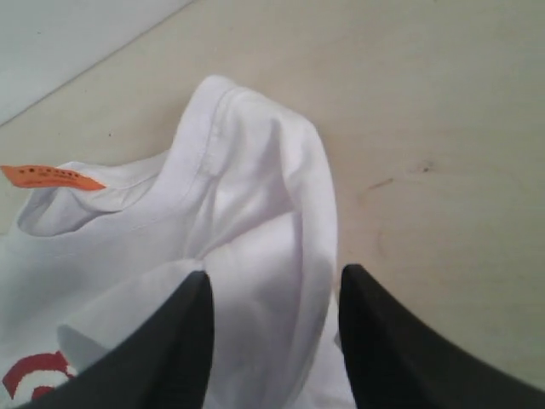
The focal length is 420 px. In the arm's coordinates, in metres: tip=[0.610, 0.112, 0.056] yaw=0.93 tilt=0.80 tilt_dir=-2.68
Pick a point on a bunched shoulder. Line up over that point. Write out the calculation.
Bunched shoulder: at (264, 196)
Where the gripper would land: (363, 276)
Offset right in the picture ≈ -0.034 m
Offset up in the picture ≈ 0.028 m
Picture right, in the arm's axes = (cos(yaw), sin(yaw)) = (cos(0.93), sin(0.93)) = (0.598, 0.802)
Picture up, in the arm's axes = (-sin(yaw), cos(yaw)) = (-0.802, 0.598)
Move = offset right × picture right + offset up × picture up = -0.034 × (0.598, 0.802) + 0.028 × (-0.802, 0.598) = (-0.043, -0.011) m
New position = tip + move = (0.610, 0.112) + (-0.043, -0.011) = (0.567, 0.101) m
Distance to move = √((-0.043)² + (-0.011)²) = 0.044 m
Already lined up (within 0.02 m)? 0.044 ≥ 0.02, so no
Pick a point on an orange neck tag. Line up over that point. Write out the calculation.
Orange neck tag: at (51, 177)
Where the gripper would land: (363, 276)
Offset right in the picture ≈ -0.147 m
Offset up in the picture ≈ 0.034 m
Picture right, in the arm's axes = (cos(yaw), sin(yaw)) = (cos(0.93), sin(0.93)) = (0.598, 0.802)
Picture up, in the arm's axes = (-sin(yaw), cos(yaw)) = (-0.802, 0.598)
Move = offset right × picture right + offset up × picture up = -0.147 × (0.598, 0.802) + 0.034 × (-0.802, 0.598) = (-0.115, -0.098) m
New position = tip + move = (0.610, 0.112) + (-0.115, -0.098) = (0.495, 0.014) m
Distance to move = √((-0.115)² + (-0.098)²) = 0.151 m
Already lined up (within 0.02 m)? 0.151 ≥ 0.02, so no
